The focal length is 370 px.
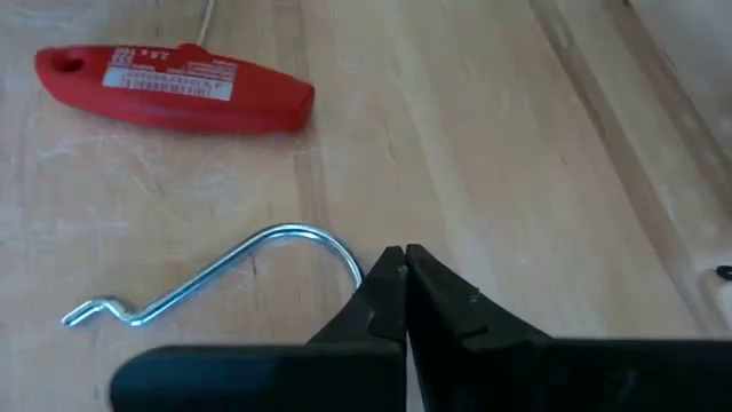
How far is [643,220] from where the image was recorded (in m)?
0.134

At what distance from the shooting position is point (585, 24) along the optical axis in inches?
6.72

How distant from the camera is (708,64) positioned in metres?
0.175

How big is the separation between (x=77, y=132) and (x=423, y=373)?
0.119 metres

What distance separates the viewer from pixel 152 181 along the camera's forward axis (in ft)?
0.355

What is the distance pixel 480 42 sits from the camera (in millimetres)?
154

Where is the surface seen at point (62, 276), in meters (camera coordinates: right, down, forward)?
(-0.078, 0.018, 0.095)

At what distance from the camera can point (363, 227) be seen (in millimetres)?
114

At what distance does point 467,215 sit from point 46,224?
0.398 feet

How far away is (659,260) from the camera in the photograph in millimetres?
129

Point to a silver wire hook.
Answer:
(217,268)

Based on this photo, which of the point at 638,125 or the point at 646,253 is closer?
the point at 646,253

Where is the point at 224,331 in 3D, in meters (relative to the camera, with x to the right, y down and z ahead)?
(-0.037, 0.033, 0.097)

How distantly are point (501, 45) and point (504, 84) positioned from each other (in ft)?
0.068

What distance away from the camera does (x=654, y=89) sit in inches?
6.39

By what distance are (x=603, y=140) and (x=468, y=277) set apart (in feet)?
0.277

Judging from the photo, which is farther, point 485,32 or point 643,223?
point 485,32

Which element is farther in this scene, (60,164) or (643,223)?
(643,223)
